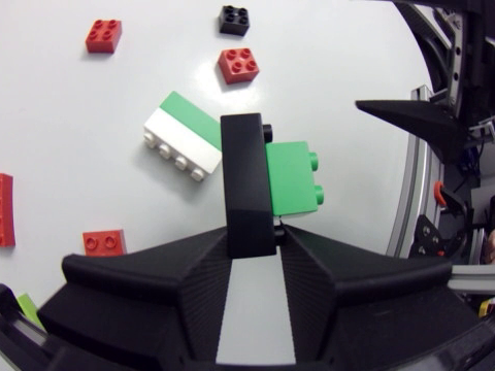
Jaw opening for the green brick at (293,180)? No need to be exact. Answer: 0.02 m wide.
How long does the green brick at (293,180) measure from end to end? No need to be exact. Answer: Best guess, 0.03 m.
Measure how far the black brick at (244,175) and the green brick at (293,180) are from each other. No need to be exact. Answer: It's about 0.02 m.
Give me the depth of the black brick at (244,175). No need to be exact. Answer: Close to 0.11 m.
